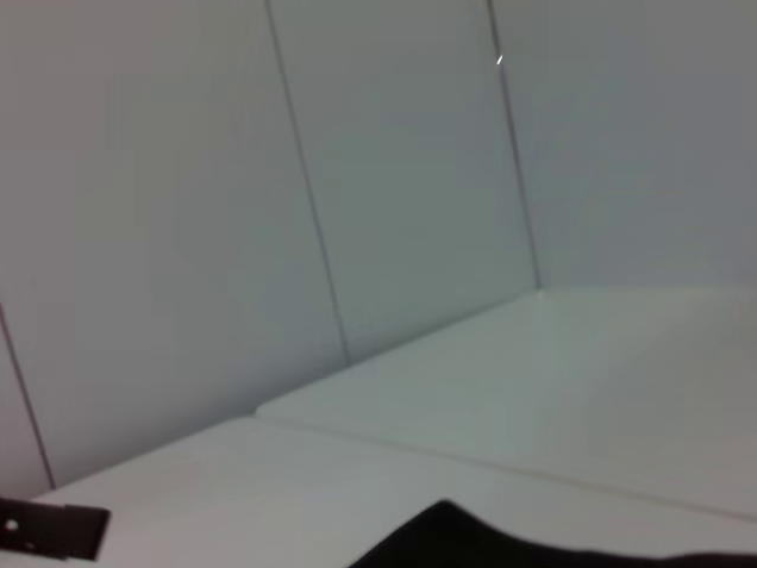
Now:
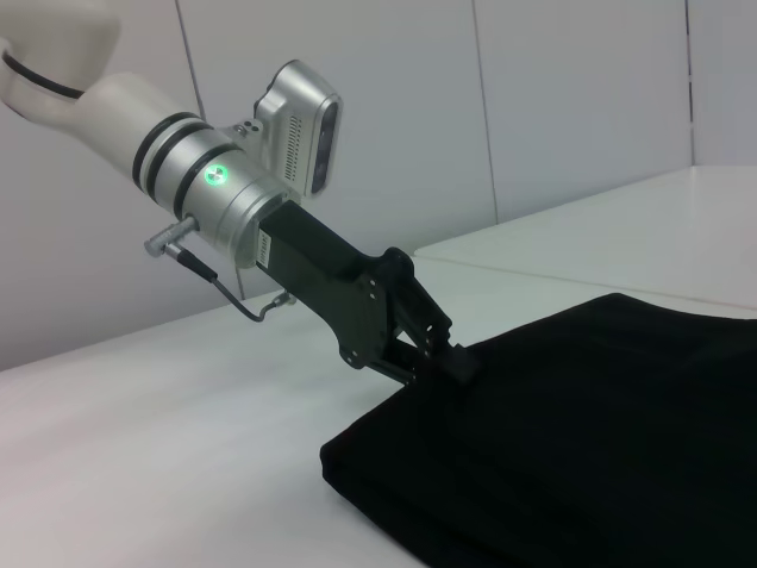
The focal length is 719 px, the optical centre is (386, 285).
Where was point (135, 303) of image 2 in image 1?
out of view
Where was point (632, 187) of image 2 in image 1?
[486, 315]
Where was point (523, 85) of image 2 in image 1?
[365, 222]
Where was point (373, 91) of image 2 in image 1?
[200, 240]
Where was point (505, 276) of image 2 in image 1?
[348, 448]
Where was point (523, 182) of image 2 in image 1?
[374, 320]
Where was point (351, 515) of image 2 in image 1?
out of view
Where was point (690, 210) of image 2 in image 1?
[540, 346]
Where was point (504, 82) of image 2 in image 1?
[344, 221]
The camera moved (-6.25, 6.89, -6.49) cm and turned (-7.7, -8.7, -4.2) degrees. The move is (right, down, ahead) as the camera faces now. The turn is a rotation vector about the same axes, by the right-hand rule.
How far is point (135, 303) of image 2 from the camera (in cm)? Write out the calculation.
Same point in image 1: out of view, so can't triangulate
Depth by eye ~ 83.3 cm
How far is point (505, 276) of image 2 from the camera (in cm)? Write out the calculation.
Same point in image 1: (348, 448)
Lens distortion: small
Without the rotation = (348, 448) rotated by (7.7, 8.7, 4.2) degrees = (449, 350)
Parallax in y = 350 - 276 = 74 px
Pixels from centre = 350 - 285 = 65 px
Depth = (focal length * move down - pixels from centre * move ahead) / parallax = (719 * 6.89 - 65 * (-6.49)) / 74 = (4953.91 - (-421.85)) / 74 = 5375.76 / 74 = 72.6 cm
